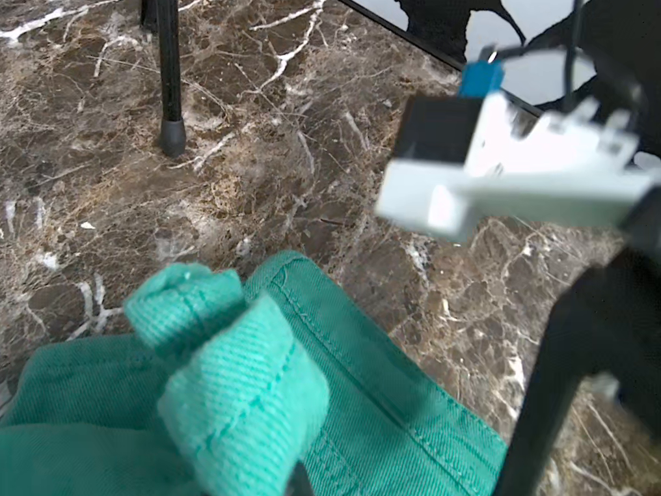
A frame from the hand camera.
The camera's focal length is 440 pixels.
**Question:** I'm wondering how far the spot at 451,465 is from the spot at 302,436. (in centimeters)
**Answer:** 15.8 centimeters

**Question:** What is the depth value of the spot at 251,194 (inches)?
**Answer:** 12.4 inches

